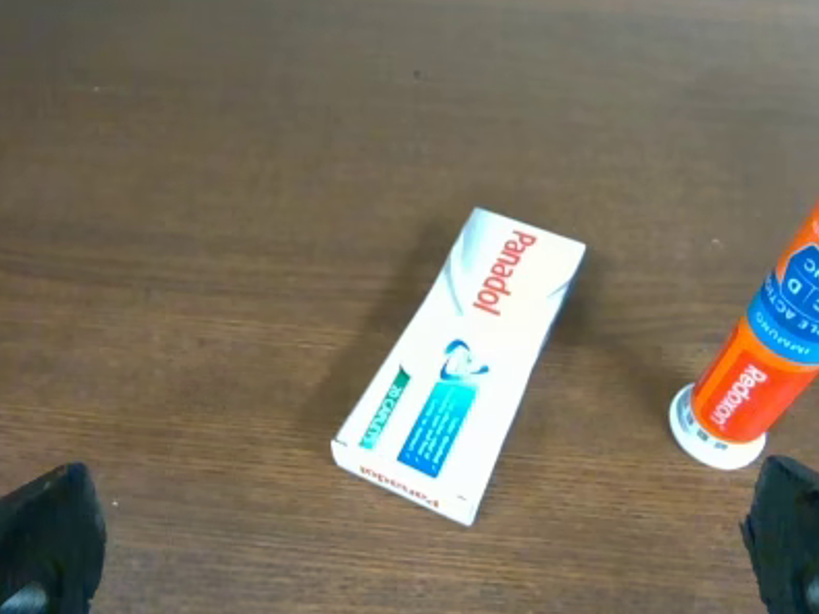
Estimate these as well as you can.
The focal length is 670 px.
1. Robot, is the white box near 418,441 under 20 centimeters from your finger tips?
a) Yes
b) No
a)
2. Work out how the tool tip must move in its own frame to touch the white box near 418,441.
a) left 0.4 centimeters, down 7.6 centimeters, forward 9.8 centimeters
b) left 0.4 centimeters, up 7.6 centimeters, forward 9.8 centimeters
a)
